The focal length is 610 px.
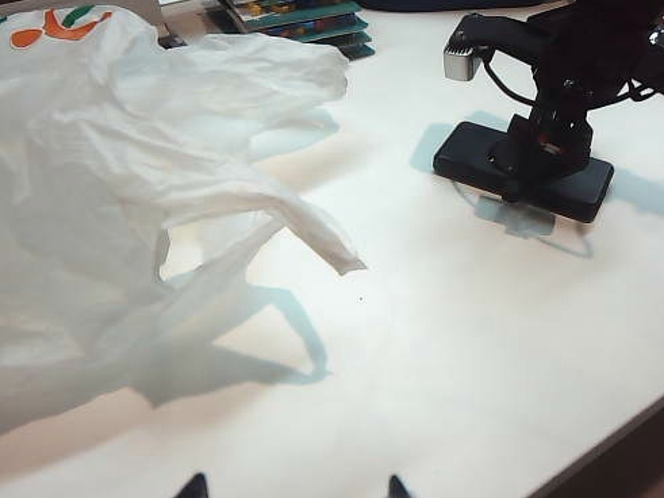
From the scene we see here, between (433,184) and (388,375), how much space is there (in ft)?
0.657

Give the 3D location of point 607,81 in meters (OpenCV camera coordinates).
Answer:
(0.190, -0.115, 0.419)

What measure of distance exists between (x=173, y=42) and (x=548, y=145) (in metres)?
0.471

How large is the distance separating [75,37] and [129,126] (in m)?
0.083

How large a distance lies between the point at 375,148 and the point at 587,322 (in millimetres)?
245

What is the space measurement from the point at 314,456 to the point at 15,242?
19.2 cm

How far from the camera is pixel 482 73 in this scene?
26.00 inches

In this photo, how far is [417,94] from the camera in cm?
63.2

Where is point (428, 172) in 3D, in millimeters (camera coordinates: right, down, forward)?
(84, -67, 534)

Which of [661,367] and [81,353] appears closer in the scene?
[81,353]

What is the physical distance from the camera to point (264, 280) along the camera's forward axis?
0.441m

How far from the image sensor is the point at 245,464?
1.117ft

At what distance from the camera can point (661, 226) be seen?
48.1 cm

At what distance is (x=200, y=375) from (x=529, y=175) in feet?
0.948

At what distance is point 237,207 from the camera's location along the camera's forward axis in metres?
0.269

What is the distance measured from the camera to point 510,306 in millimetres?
422

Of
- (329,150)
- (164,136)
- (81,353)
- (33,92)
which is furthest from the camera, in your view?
(329,150)

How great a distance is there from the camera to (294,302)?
16.75 inches

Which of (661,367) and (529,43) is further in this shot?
(529,43)

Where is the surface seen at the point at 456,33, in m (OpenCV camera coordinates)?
(0.094, -0.163, 0.463)

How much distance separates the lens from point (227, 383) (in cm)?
37.9

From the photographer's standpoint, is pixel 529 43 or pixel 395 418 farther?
pixel 529 43

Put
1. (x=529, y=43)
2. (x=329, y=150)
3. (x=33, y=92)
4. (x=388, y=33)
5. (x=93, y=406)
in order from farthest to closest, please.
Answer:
(x=388, y=33) → (x=329, y=150) → (x=529, y=43) → (x=93, y=406) → (x=33, y=92)
